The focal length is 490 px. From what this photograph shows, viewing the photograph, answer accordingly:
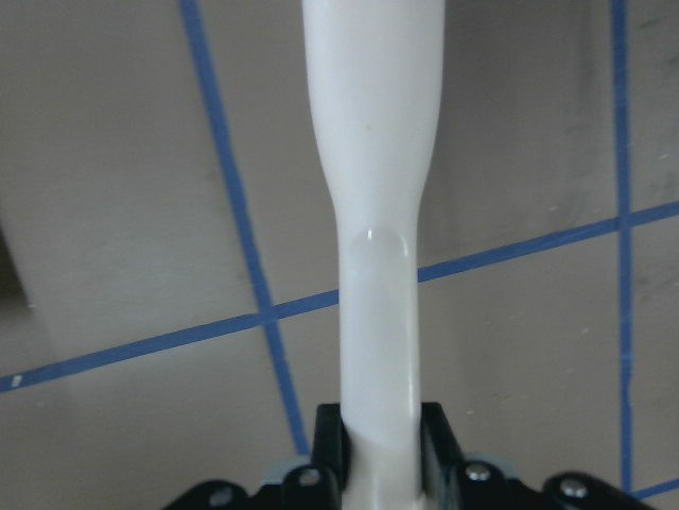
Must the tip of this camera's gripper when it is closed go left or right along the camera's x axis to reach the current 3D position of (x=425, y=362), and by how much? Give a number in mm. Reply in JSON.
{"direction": "right", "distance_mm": 46}

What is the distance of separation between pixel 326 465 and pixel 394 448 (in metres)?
0.026

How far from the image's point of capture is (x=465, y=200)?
0.310 metres

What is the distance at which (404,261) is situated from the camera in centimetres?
14.2

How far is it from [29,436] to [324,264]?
0.220m

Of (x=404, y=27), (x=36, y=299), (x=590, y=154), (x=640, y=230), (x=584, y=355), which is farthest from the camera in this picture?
(x=584, y=355)

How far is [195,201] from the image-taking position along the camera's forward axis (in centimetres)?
28.7

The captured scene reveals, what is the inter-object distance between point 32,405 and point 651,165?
16.82 inches

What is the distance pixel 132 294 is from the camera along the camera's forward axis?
0.977 ft

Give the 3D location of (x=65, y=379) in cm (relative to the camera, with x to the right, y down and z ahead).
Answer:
(-17.2, 7.7, 30.7)

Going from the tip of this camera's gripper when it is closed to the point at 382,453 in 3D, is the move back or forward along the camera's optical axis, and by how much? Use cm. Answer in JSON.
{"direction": "back", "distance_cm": 2.4}

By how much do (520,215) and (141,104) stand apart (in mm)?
237

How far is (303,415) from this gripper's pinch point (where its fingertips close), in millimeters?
189

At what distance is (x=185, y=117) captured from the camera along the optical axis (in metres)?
0.272

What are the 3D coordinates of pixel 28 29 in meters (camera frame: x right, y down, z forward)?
(-0.160, -0.116, 0.250)

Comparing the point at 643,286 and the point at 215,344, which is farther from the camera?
the point at 643,286

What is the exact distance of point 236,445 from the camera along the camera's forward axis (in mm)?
338

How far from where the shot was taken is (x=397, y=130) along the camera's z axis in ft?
0.453

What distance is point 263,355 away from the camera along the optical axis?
32.1cm

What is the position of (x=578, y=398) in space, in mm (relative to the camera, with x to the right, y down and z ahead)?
(178, 106, 368)

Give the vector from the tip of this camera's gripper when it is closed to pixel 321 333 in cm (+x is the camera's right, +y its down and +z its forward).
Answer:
(-2.5, -0.8, 16.2)

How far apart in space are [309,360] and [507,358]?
0.141m

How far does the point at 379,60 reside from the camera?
13.5 centimetres

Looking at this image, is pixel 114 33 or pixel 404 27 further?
pixel 114 33

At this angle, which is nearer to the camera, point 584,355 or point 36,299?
point 36,299

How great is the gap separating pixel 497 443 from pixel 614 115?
24.3cm

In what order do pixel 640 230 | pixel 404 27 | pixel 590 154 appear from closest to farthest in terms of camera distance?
1. pixel 404 27
2. pixel 590 154
3. pixel 640 230
